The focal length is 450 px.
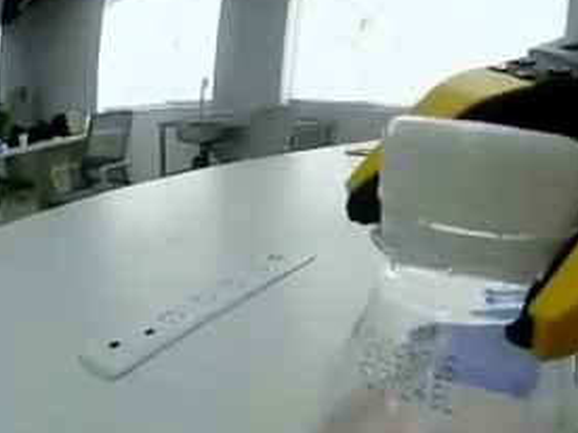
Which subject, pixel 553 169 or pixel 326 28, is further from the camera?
pixel 326 28

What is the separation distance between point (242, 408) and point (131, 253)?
34.3 cm

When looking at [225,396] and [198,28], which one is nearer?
[225,396]

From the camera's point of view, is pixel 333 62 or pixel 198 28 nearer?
pixel 333 62

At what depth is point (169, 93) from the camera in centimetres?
363.4

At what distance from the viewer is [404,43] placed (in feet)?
8.183

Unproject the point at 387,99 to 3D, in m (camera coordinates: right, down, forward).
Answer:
(0.573, -0.728, 2.625)

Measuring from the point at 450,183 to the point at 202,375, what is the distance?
27.5 centimetres

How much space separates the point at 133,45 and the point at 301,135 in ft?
7.776

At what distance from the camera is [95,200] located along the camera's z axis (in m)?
0.854

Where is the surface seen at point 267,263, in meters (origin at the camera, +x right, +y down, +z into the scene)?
(-0.024, 0.052, 0.496)

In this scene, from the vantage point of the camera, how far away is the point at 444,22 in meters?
2.327

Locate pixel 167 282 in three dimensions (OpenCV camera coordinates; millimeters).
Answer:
(-130, 63, 448)

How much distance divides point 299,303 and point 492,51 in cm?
234.6

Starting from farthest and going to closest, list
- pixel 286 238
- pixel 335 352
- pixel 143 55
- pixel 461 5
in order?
pixel 143 55 > pixel 461 5 > pixel 286 238 > pixel 335 352

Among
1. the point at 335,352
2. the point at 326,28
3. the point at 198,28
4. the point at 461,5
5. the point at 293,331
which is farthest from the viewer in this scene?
the point at 198,28

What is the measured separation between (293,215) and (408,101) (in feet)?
6.895

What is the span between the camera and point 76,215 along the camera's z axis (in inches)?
29.72

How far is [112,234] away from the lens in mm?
625

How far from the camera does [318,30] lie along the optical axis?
110.59 inches

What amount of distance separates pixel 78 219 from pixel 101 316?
1.311 ft

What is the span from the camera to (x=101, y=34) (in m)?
4.099

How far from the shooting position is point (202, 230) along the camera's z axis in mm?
626
